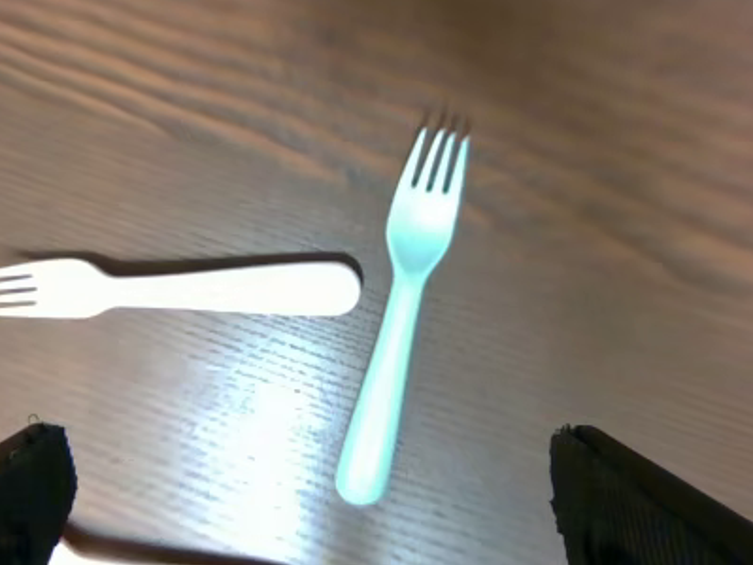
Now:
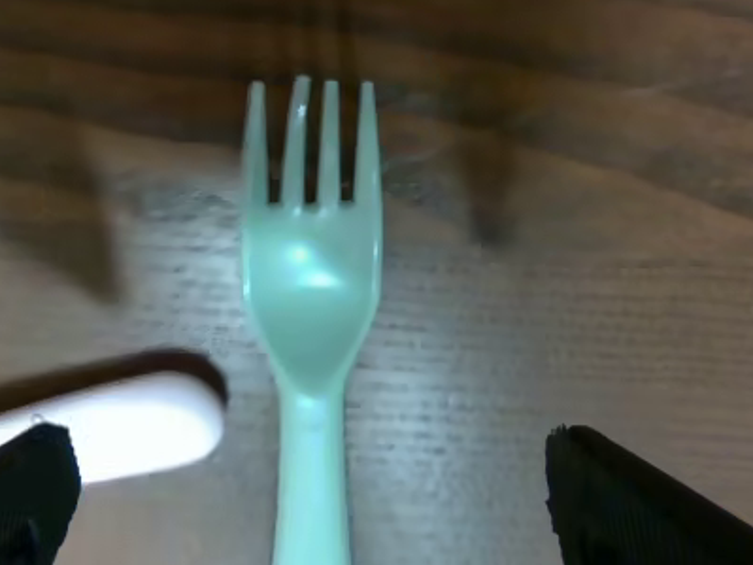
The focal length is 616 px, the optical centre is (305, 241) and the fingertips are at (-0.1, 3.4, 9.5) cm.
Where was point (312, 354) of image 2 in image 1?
[415, 255]
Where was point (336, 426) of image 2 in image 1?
[419, 292]
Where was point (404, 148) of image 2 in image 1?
[473, 177]
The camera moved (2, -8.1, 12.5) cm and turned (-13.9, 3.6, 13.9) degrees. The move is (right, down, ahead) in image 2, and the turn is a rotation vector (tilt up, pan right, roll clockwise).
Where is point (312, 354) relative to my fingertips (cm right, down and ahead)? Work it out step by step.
In image 1: (415, 255)
Lens distortion: small
Without the rotation = (415, 255) rotated by (13.9, -3.6, -13.9) degrees = (360, 82)
Disparity in y = 82 - 354 = -272 px
Pixels from centre = 82 - 241 = -159 px
Depth = (focal length * move down - pixels from centre * move ahead) / disparity = (616 * (-8.1) - (-159) * 12.5) / (-272) = (-4989.6 - (-1987.5)) / (-272) = -3002.1 / (-272) = 11.0 cm
Right of the camera = (x - centre x) * depth / focal length = (312 - 305) * 11.0 / 616 = 0.1 cm
Down from the camera = (y - centre y) * depth / focal length = (354 - 241) * 11.0 / 616 = 2.0 cm
Offset = (right, down, depth) - fingertips = (0.1, 2.0, 11.0) - (-0.1, 3.4, 9.5) = (0.2, -1.4, 1.5) cm
Between the fingers? no
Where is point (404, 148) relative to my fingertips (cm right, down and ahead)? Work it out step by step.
In image 1: (473, 177)
Lens distortion: small
Without the rotation = (473, 177) rotated by (13.9, -3.6, -13.9) degrees = (402, -14)
Disparity in y = -14 - 148 = -162 px
Pixels from centre = -14 - 241 = -255 px
Depth = (focal length * move down - pixels from centre * move ahead) / disparity = (616 * (-8.1) - (-255) * 12.5) / (-162) = (-4989.6 - (-3187.5)) / (-162) = -1802.1 / (-162) = 11.1 cm
Right of the camera = (x - centre x) * depth / focal length = (404 - 305) * 11.1 / 616 = 1.8 cm
Down from the camera = (y - centre y) * depth / focal length = (148 - 241) * 11.1 / 616 = -1.7 cm
Offset = (right, down, depth) - fingertips = (1.8, -1.7, 11.1) - (-0.1, 3.4, 9.5) = (1.9, -5.1, 1.6) cm
Between the fingers? no
